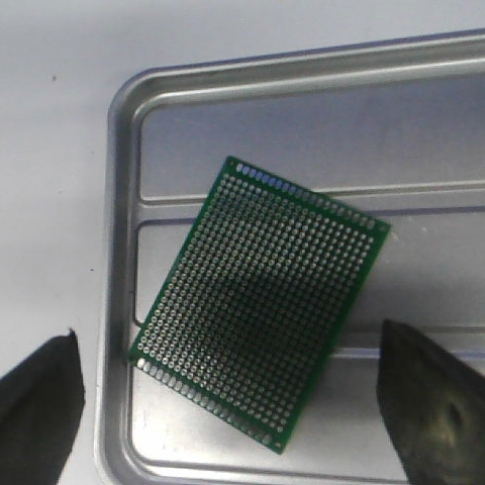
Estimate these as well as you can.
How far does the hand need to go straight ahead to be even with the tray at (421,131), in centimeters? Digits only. 6.8
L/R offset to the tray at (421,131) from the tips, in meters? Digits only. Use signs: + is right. 0.063
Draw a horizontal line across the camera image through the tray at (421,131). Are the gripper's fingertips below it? yes
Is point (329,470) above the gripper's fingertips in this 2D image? no
